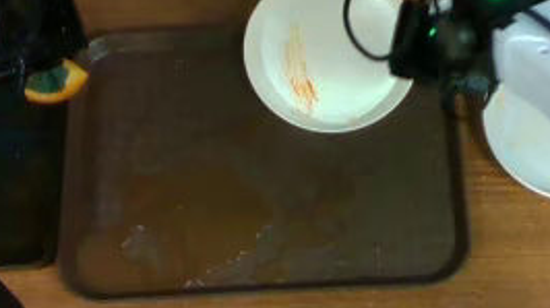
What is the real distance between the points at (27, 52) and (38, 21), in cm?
3.1
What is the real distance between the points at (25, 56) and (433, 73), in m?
0.339
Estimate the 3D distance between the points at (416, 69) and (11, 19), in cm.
33.6
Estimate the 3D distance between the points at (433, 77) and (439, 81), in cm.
1.0
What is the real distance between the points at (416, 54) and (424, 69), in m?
0.015
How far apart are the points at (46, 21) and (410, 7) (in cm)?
30.4
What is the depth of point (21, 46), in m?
0.723
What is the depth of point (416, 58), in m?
0.826
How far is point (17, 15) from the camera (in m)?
0.677
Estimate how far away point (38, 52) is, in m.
0.748
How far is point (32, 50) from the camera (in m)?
0.743
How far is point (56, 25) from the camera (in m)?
0.752
